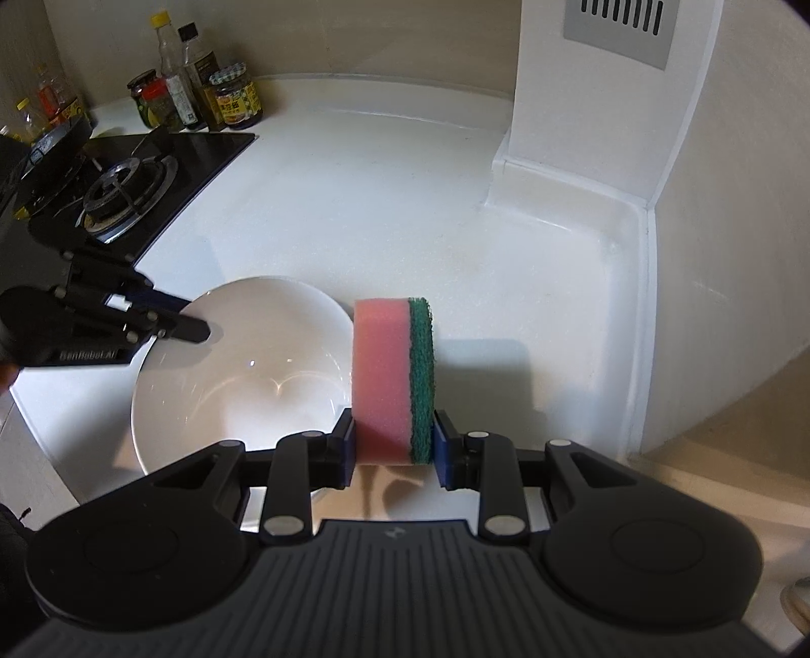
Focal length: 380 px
Suppose the image is cut down the middle and the two halves trade places. Would the part of the bowl seen at (243, 375) then sit in the right-hand half? Answer in JSON.
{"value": "yes"}
With col = 1 - int(2 * x / width), which index would the bowl seen at (243, 375) get, column 1 or column 0? Answer in JSON.
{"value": "column 1"}
